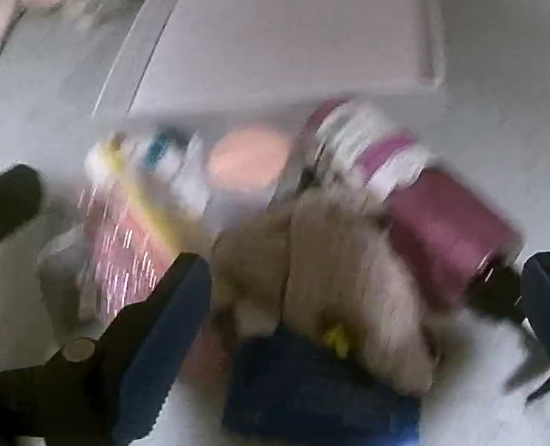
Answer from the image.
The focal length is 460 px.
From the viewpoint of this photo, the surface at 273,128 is 30 centimeters away.
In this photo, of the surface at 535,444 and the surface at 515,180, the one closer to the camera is the surface at 535,444.
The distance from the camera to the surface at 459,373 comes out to 20 centimeters.
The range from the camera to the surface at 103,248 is 22 centimeters.
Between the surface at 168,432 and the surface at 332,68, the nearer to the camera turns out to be the surface at 168,432.
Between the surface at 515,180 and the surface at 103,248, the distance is 23 centimeters.
